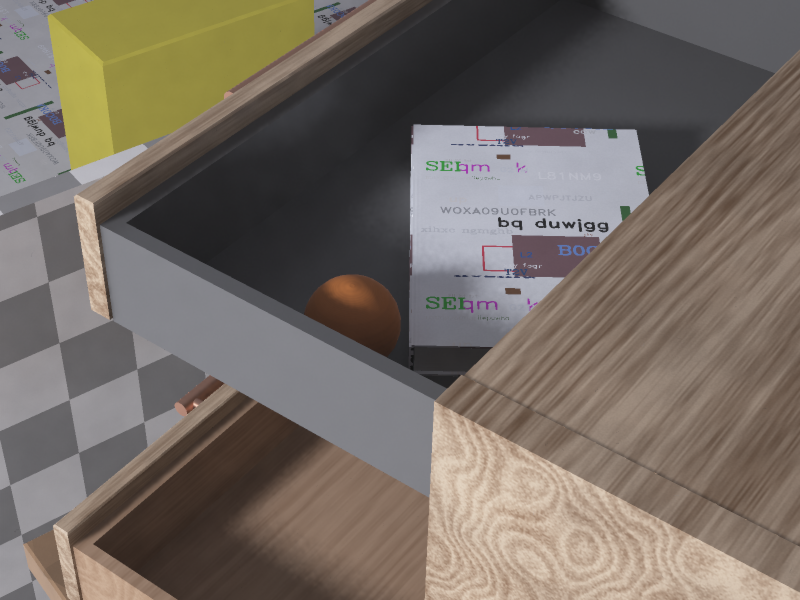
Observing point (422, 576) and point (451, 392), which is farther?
point (422, 576)

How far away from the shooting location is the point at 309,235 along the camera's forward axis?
72.5 cm

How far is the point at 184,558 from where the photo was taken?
0.901 meters

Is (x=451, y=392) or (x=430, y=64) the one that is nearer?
(x=451, y=392)

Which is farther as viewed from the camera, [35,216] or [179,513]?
[35,216]

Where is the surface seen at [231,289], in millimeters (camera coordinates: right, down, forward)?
(-70, -4, 611)

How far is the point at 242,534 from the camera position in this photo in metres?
0.917

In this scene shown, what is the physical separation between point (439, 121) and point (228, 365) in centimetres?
22.8

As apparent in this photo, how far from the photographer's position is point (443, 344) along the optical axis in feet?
2.097

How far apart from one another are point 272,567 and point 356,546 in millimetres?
54

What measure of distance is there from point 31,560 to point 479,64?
0.486 metres

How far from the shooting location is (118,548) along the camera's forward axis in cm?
86.5

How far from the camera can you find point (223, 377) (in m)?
0.646

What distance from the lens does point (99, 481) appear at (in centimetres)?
122.1

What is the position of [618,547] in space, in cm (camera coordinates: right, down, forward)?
(7.4, 8.4, 49.9)

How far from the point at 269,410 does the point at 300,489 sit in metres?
0.055

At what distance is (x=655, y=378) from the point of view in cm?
53.0
